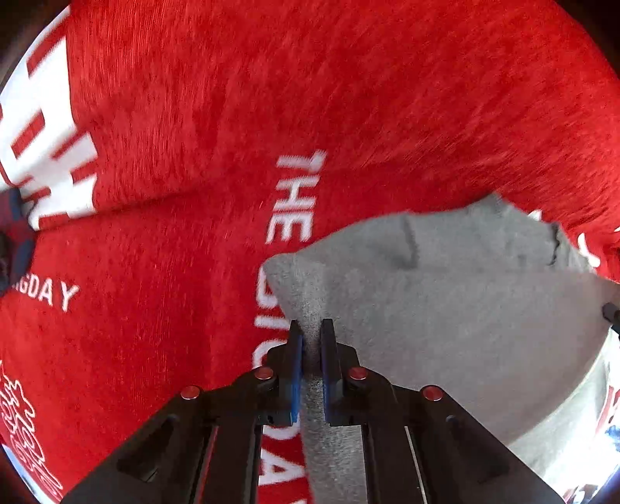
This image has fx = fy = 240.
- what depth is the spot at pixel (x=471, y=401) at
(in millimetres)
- 118mm
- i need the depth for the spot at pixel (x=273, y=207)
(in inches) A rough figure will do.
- 7in
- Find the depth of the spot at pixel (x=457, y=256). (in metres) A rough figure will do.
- 0.15m
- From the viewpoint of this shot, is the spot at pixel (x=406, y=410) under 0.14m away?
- Yes
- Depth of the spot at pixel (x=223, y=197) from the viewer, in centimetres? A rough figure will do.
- 18cm
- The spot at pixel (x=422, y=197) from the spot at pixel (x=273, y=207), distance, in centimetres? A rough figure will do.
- 12cm
